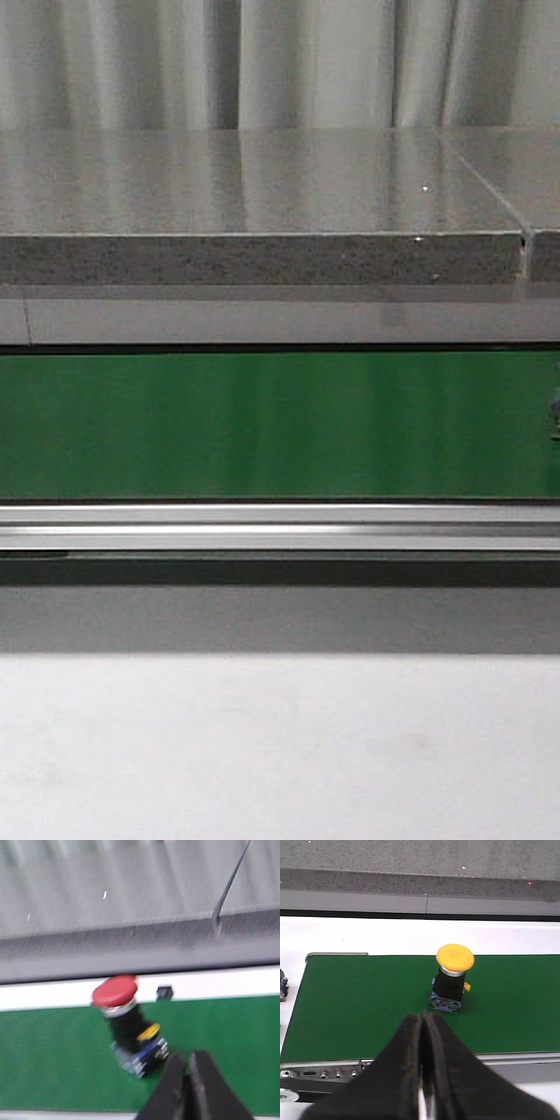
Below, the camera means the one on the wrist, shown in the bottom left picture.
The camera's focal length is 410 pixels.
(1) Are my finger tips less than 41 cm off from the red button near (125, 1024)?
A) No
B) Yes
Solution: B
